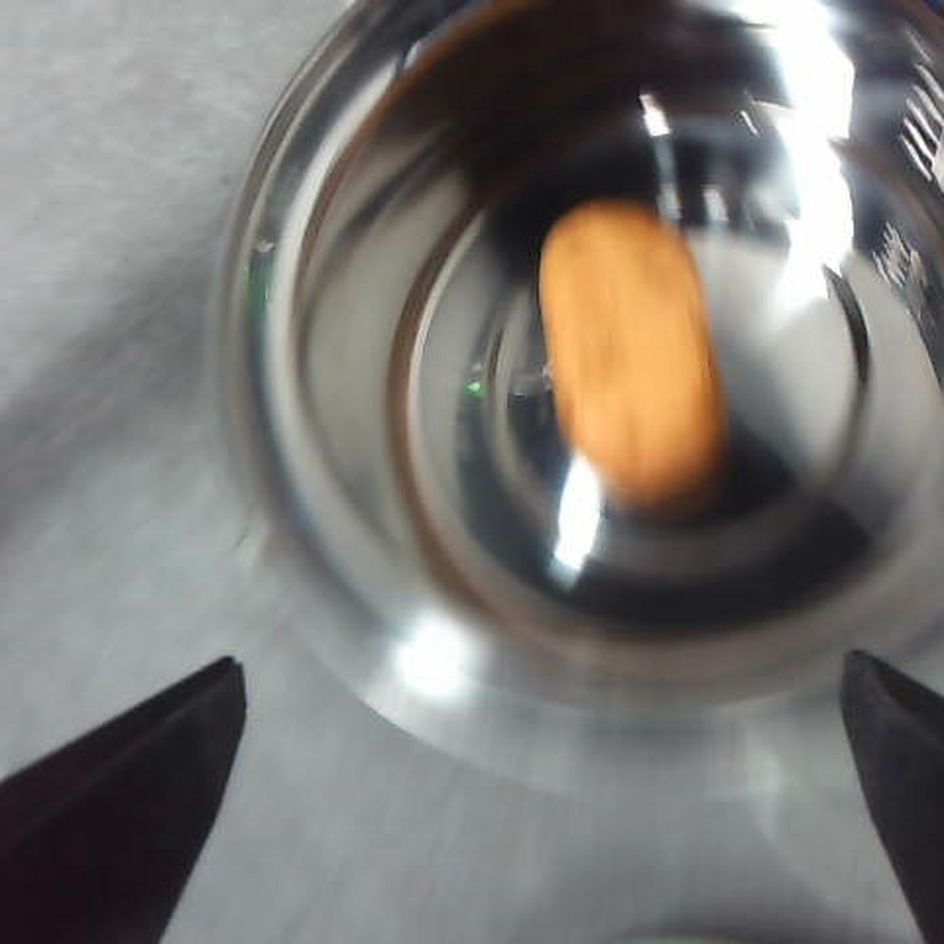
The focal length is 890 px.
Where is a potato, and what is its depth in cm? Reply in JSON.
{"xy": [636, 354], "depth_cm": 25.6}
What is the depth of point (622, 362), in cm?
25.6
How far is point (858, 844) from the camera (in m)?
0.30
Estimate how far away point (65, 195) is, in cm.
45.4
